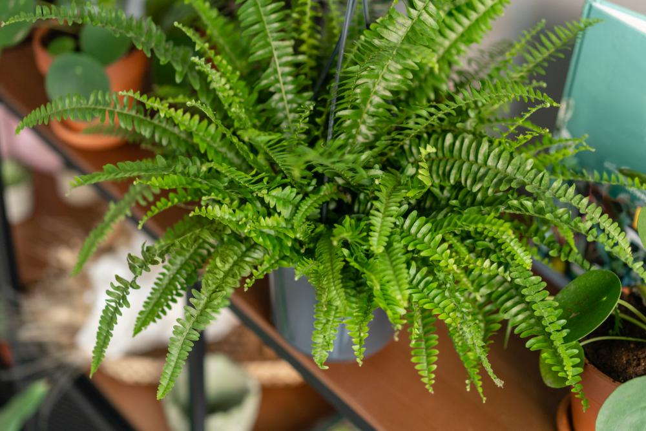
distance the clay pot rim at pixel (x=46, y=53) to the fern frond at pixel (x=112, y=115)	33.1cm.
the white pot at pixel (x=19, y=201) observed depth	163.2cm.
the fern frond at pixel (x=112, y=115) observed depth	86.4cm.
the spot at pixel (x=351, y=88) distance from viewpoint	81.7cm.
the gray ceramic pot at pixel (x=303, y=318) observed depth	91.3cm.
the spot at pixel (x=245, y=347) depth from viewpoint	132.7cm.
